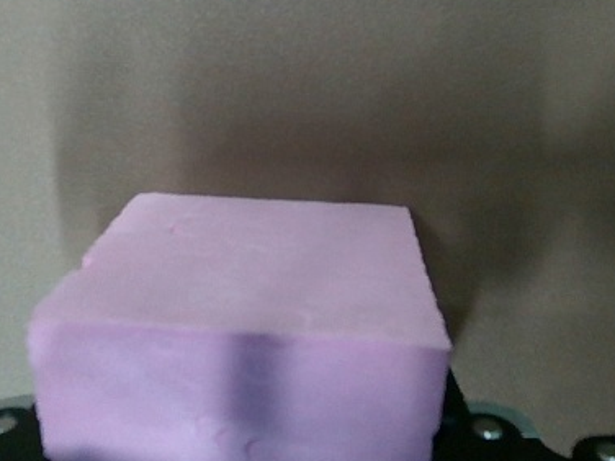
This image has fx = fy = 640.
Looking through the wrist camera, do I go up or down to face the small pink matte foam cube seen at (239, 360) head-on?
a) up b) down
a
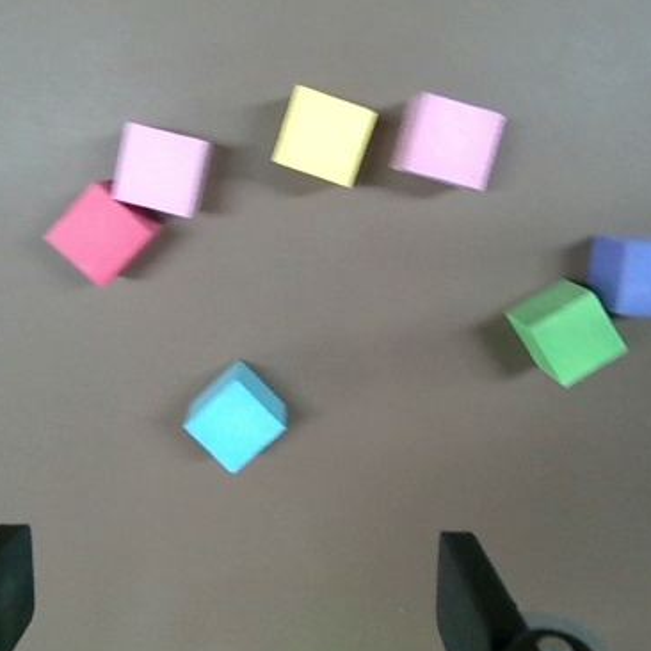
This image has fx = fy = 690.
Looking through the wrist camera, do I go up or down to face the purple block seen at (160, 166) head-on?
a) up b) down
a
